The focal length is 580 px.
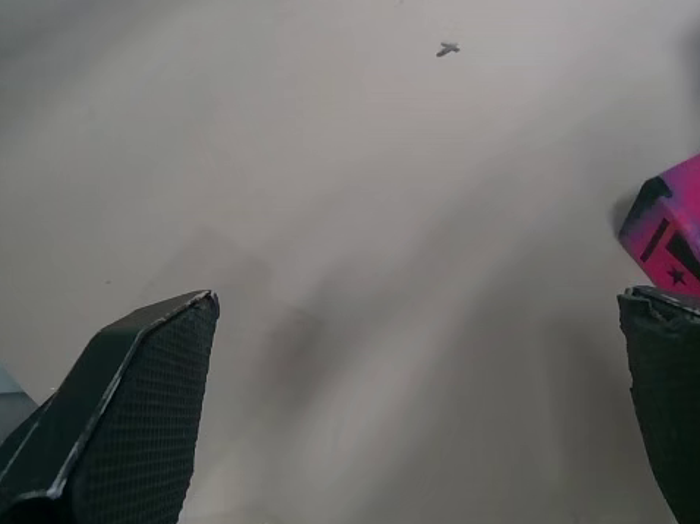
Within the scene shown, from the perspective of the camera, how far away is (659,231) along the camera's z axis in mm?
135

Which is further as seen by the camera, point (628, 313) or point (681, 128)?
point (681, 128)

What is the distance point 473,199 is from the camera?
158mm

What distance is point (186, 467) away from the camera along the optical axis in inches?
3.35

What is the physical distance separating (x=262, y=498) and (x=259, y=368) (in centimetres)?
3.0

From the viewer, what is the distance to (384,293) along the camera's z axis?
0.147 m

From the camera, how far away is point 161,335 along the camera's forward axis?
0.259ft

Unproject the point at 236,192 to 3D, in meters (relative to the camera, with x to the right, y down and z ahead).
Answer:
(-0.034, -0.021, 0.173)

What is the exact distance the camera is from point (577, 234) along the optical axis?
0.484 feet

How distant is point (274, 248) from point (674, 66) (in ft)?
0.430

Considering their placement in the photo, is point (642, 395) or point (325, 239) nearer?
point (642, 395)

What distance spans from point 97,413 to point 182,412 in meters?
0.022

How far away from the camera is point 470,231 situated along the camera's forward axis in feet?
0.500

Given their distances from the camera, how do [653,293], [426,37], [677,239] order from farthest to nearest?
[426,37] > [677,239] > [653,293]

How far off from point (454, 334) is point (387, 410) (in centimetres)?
2.4

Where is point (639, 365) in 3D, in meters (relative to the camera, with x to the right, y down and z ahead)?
(0.046, 0.016, 0.091)

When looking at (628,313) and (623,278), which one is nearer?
(628,313)

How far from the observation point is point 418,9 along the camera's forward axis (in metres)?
0.205

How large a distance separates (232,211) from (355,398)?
6.8 cm

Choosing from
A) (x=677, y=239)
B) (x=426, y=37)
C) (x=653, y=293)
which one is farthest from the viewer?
(x=426, y=37)

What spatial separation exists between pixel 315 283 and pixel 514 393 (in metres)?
0.057

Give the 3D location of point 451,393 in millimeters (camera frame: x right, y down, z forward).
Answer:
(23, 30, 130)

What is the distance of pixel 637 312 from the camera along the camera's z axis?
9.2cm
